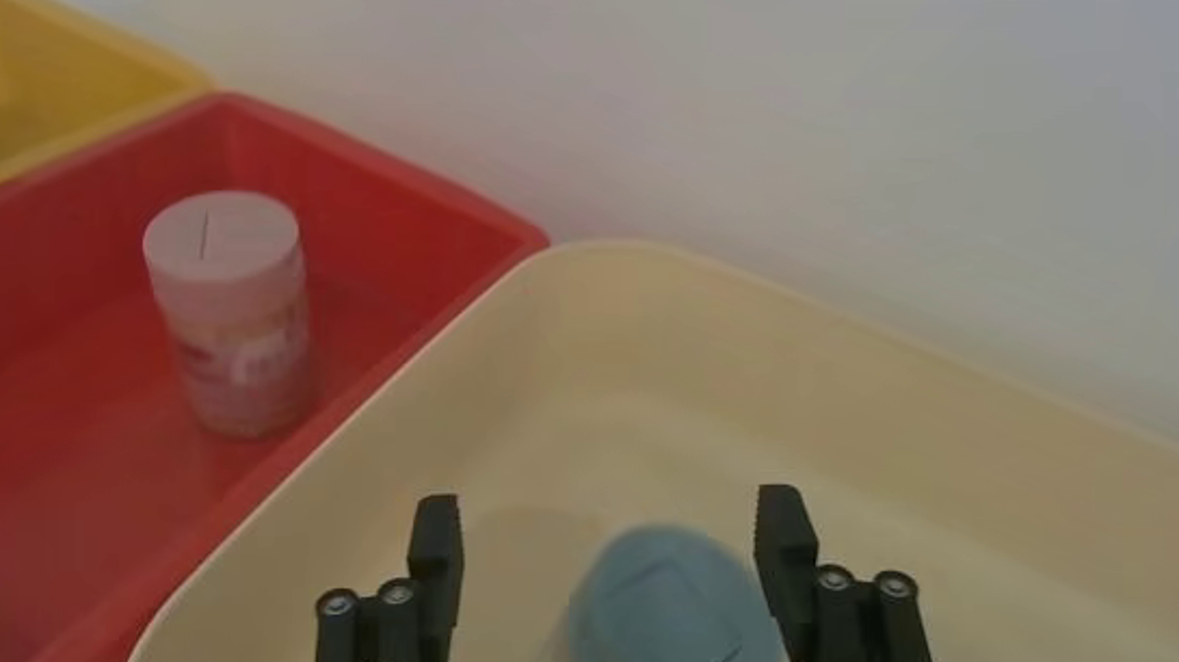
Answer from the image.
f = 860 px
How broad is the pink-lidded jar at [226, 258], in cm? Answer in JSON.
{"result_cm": 4.5}
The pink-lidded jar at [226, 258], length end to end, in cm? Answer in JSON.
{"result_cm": 9.1}
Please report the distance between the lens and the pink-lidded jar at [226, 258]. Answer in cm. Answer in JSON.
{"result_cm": 28.0}
